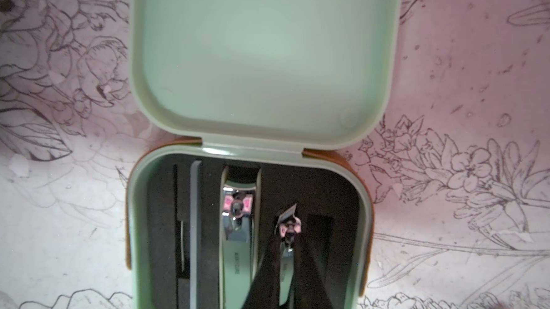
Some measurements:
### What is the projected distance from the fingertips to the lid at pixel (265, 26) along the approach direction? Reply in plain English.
Along the gripper's pointing direction, the lid at pixel (265, 26) lies ahead of the fingertips by 4.0 centimeters.

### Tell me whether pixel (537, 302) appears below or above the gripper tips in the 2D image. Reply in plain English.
In the 2D image, pixel (537, 302) is below the gripper tips.

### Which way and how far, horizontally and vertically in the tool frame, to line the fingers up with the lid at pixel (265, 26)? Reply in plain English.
The alignment correction needed for the lid at pixel (265, 26) in gripper coordinates is 1.1 centimeters left and 8.3 centimeters up.

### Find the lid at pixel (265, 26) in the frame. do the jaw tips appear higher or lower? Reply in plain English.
The jaw tips are lower in the frame.

